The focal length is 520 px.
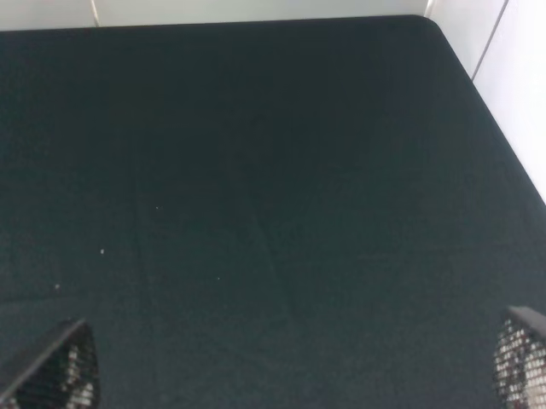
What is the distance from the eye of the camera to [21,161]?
18.65 inches

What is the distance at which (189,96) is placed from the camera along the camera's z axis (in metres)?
0.547

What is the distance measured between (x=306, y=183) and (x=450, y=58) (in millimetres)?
275

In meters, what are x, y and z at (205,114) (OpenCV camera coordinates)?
(-0.071, -0.093, 0.532)

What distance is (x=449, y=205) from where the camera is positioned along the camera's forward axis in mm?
476

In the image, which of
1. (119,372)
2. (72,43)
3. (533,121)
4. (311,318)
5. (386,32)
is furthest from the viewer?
(386,32)

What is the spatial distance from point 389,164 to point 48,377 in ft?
1.456

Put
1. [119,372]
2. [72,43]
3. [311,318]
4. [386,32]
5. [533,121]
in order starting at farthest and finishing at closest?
[386,32] → [72,43] → [533,121] → [311,318] → [119,372]

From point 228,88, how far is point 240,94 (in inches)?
0.62

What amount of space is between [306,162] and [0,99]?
31.2cm

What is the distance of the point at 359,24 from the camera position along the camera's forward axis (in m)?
0.657

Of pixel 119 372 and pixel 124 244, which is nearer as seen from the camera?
pixel 119 372

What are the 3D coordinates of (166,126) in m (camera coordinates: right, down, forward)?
(-0.107, -0.078, 0.516)

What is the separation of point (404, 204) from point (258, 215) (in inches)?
5.30

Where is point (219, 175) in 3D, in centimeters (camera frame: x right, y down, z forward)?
(-5.1, -2.8, 48.1)

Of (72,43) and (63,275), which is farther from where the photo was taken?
(72,43)

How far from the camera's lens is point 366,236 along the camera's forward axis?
44.7 centimetres

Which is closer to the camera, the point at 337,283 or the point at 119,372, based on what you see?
the point at 119,372

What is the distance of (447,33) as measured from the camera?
0.641 metres

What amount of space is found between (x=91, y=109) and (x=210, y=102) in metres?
0.118

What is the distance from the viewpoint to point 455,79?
23.49 inches

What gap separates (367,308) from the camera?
40.3 cm

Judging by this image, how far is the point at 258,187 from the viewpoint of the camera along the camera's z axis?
473mm
